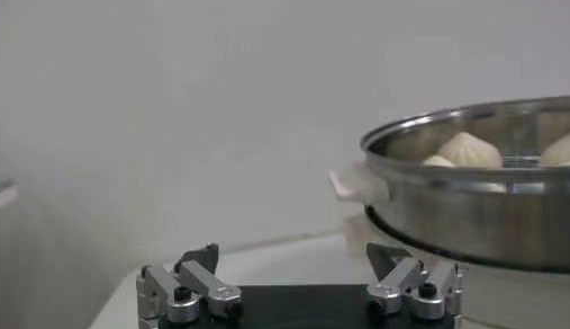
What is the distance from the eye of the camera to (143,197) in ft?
2.218

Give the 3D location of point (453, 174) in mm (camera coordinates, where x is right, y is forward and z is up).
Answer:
(122, 274, -7)

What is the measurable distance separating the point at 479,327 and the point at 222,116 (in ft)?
1.601

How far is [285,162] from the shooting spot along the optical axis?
0.675m

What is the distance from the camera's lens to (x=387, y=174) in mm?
329

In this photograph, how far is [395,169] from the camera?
1.044ft

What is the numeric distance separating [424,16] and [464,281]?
0.484m

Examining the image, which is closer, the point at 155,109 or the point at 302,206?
the point at 155,109

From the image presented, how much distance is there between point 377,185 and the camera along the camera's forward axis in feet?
1.106

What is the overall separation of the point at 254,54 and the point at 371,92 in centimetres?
21.2

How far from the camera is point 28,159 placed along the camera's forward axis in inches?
25.35

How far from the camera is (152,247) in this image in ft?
2.300

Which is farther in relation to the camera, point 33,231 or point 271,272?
point 33,231

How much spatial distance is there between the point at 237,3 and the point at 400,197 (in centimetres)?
44.2

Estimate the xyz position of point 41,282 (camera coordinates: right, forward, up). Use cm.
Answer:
(-47.8, 70.2, -23.0)

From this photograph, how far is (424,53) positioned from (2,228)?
0.828 meters

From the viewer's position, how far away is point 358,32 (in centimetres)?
62.5

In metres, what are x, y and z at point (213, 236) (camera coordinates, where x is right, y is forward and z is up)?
(-0.138, 0.703, -0.136)

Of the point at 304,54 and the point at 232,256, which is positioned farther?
the point at 232,256

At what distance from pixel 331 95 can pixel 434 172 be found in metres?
0.387

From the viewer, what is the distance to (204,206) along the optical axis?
2.256ft
